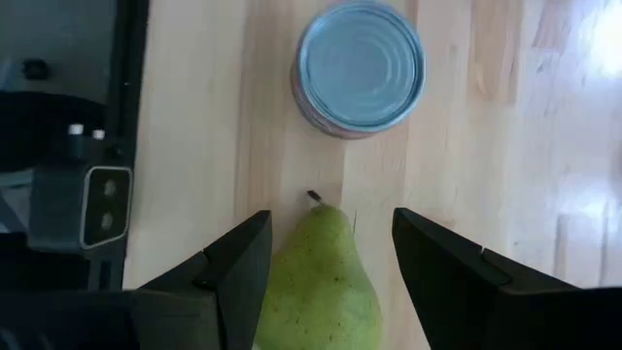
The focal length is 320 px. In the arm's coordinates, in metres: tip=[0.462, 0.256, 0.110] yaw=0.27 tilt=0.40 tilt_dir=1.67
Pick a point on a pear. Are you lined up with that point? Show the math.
Pear: at (319, 282)
Going straight down, the gripper lands at: (315, 207)
Offset right in the picture ≈ -0.002 m
Offset up in the picture ≈ -0.034 m
Picture right, in the arm's axes = (cos(yaw), sin(yaw)) = (cos(0.27), sin(0.27)) = (0.964, 0.267)
Picture up, in the arm's axes = (-sin(yaw), cos(yaw)) = (-0.267, 0.964)
Move = offset right * picture right + offset up * picture up = -0.002 * (0.964, 0.267) + (-0.034) * (-0.267, 0.964) = (0.007, -0.033) m
New position = tip + move = (0.462, 0.256) + (0.007, -0.033) = (0.469, 0.223) m
Length of the move = sqrt(0.007^2 + (-0.033)^2) = 0.034 m
Lined up (within 0.02 m)? 0.034 >= 0.02, so no
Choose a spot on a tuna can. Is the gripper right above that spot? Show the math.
Tuna can: at (360, 66)
Going straight down, the gripper lands at: (315, 207)
Offset right in the picture ≈ 0.026 m
Offset up in the picture ≈ 0.088 m
Picture right, in the arm's axes = (cos(yaw), sin(yaw)) = (cos(0.27), sin(0.27)) = (0.964, 0.267)
Picture up, in the arm's axes = (-sin(yaw), cos(yaw)) = (-0.267, 0.964)
Move = offset right * picture right + offset up * picture up = 0.026 * (0.964, 0.267) + 0.088 * (-0.267, 0.964) = (0.002, 0.092) m
New position = tip + move = (0.462, 0.256) + (0.002, 0.092) = (0.464, 0.348) m
Length of the move = sqrt(0.002^2 + 0.092^2) = 0.092 m
Lined up (within 0.02 m)? 0.092 >= 0.02, so no
